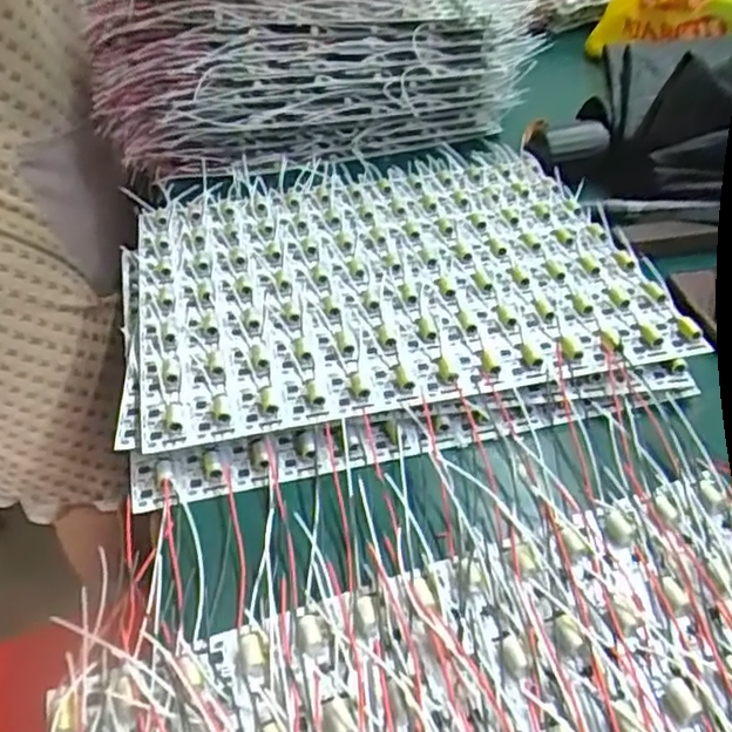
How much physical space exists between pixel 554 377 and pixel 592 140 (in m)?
0.250

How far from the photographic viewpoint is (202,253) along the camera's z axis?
468 mm

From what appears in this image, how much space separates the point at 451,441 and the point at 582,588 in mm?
98

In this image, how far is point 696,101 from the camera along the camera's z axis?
19.46 inches

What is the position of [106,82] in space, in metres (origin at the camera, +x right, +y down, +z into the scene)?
(-0.195, -0.213, 0.561)

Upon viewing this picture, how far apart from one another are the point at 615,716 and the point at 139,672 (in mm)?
167

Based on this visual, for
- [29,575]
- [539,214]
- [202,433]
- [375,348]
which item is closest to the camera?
[202,433]

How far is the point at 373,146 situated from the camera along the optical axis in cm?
60.7

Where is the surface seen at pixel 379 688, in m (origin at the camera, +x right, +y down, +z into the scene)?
(0.005, 0.116, 0.269)

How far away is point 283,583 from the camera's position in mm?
301

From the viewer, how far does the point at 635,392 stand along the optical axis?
0.380 m

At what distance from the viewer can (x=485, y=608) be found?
288 millimetres

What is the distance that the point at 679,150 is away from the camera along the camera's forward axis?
0.504m

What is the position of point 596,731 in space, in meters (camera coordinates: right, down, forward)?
(0.078, 0.124, 0.254)

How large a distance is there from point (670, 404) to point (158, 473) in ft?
0.841

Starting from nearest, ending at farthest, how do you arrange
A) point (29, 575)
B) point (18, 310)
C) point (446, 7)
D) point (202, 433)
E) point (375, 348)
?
1. point (202, 433)
2. point (375, 348)
3. point (446, 7)
4. point (18, 310)
5. point (29, 575)

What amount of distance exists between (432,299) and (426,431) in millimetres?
89

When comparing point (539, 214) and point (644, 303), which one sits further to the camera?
point (539, 214)

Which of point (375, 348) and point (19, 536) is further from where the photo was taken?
point (19, 536)

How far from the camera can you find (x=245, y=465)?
0.355 metres

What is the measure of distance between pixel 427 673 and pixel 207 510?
12.5cm

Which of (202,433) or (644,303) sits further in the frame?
(644,303)

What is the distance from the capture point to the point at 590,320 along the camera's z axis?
402 mm
